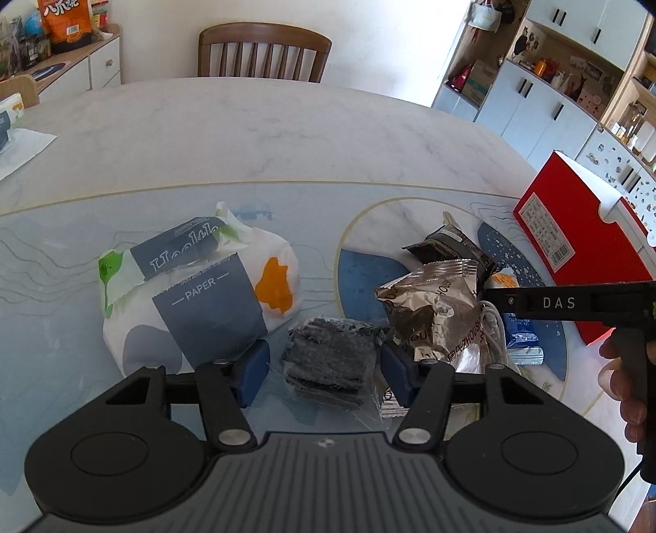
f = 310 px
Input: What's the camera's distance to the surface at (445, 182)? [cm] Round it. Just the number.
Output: 35
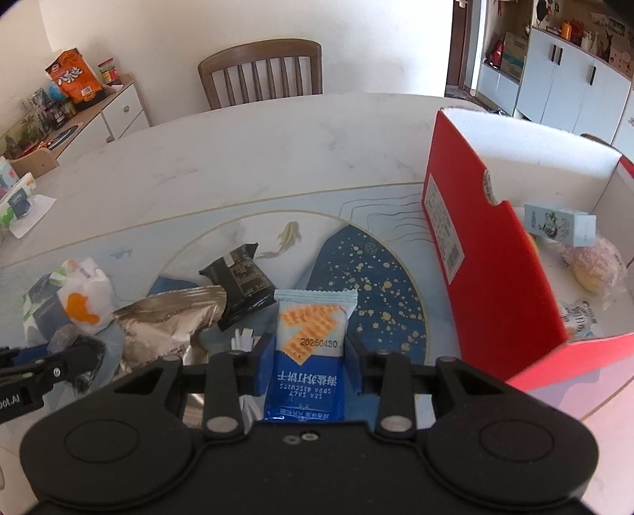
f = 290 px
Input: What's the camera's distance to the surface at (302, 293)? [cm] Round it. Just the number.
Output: 15
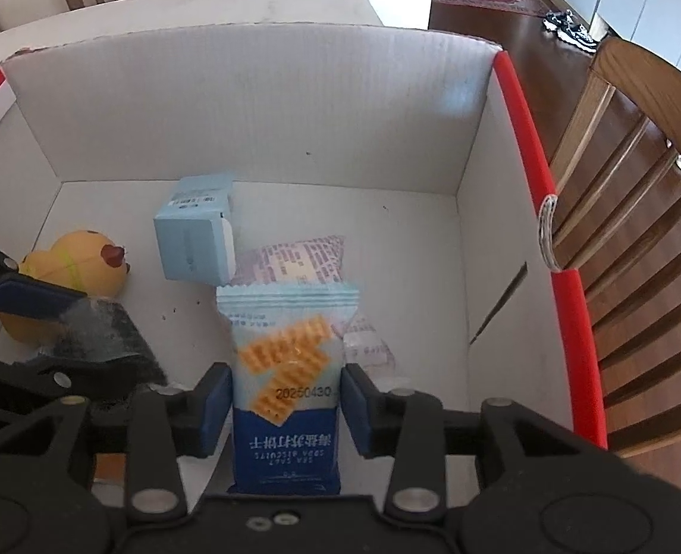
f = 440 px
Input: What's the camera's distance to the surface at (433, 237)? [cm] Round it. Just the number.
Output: 26
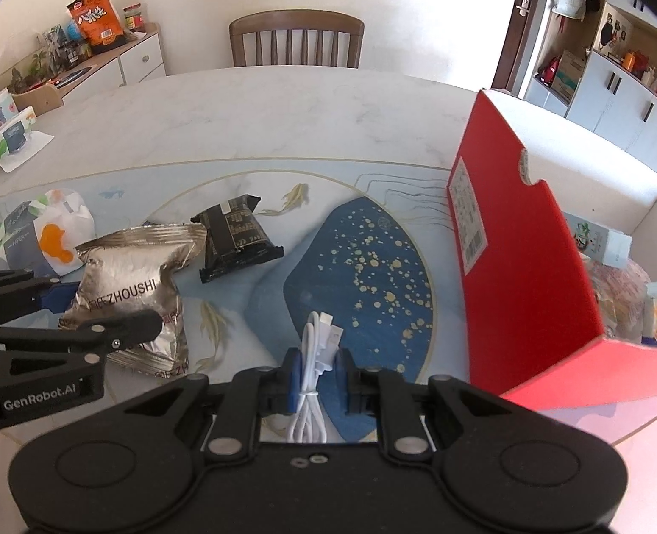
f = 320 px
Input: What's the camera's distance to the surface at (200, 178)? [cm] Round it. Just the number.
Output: 28
